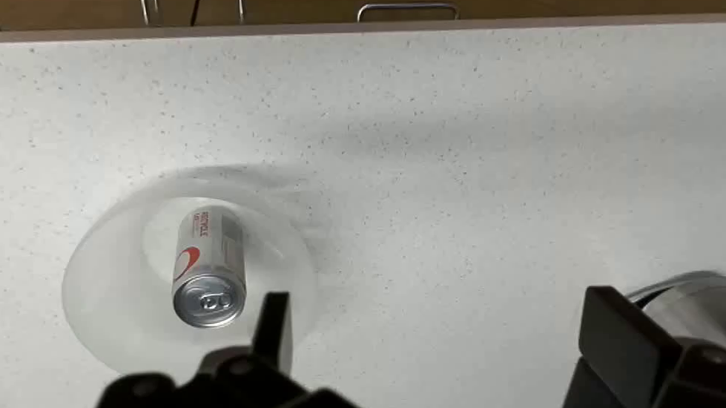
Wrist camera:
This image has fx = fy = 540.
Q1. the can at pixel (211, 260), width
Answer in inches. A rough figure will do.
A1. Approximately 2 in

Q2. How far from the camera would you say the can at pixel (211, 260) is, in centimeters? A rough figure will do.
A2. Approximately 41 cm

